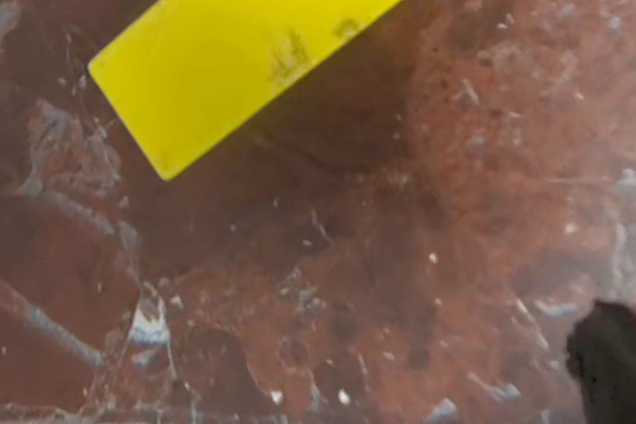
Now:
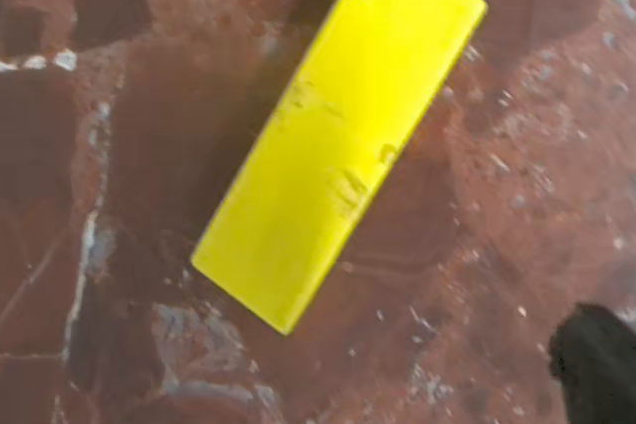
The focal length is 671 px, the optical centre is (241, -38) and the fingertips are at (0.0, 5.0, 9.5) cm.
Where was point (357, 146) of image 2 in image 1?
[315, 7]
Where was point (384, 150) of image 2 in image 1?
[344, 23]
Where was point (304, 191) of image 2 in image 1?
[237, 36]
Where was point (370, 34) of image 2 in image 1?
out of view
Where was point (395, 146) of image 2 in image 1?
[358, 23]
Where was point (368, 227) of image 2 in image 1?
[295, 105]
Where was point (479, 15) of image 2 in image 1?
out of view
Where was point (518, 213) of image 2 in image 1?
[470, 154]
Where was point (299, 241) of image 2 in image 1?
[212, 89]
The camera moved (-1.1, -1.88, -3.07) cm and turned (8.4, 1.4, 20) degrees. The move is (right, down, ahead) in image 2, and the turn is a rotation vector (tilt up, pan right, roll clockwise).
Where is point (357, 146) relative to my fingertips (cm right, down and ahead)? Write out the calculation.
Same point in image 1: (315, 7)
Lens distortion: small, but non-square pixels can throw off triangulation
Estimated depth: about 15.8 cm
Right of the camera: about 2.7 cm
Down from the camera: about 4.1 cm
Offset = (right, down, depth) - fingertips = (2.7, 4.1, 15.8) - (0.0, 5.0, 9.5) = (2.7, -0.9, 6.3) cm
Is that point where the fingertips would close? no
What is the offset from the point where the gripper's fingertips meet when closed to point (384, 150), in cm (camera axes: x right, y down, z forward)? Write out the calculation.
Same point in image 1: (344, 23)
Lens distortion: small, but non-square pixels can throw off triangulation
Estimated depth: about 15.6 cm
Right of the camera: about 3.3 cm
Down from the camera: about 4.1 cm
Offset = (right, down, depth) - fingertips = (3.3, 4.1, 15.6) - (0.0, 5.0, 9.5) = (3.3, -0.9, 6.1) cm
Is that point where the fingertips would close? no
